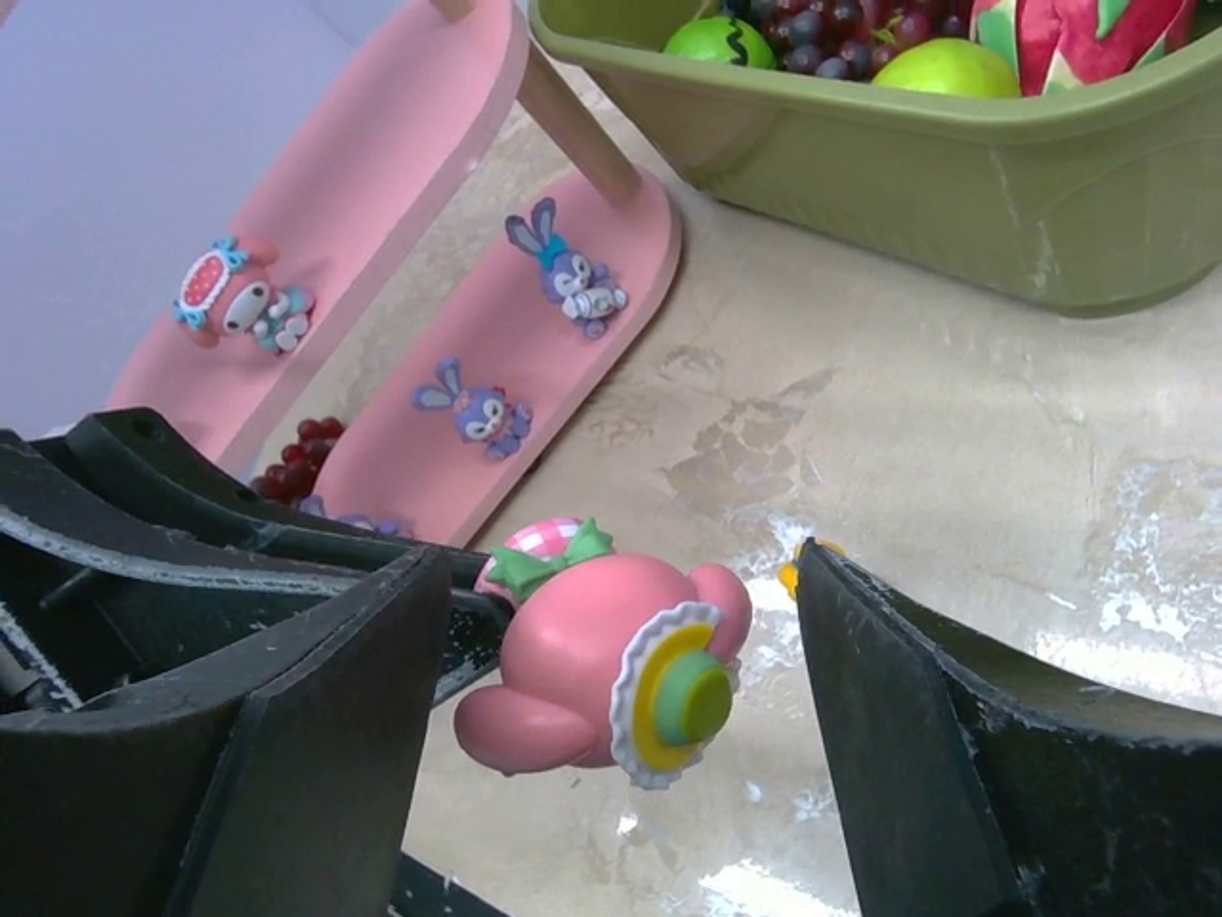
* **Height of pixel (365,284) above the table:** 0.186 meters.
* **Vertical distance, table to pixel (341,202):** 0.194 meters.
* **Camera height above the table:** 0.372 meters.
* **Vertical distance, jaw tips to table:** 0.252 meters.
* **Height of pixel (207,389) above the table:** 0.193 meters.
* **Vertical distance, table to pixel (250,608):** 0.286 meters.
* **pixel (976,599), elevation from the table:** 0.000 meters.
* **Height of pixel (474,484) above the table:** 0.029 meters.
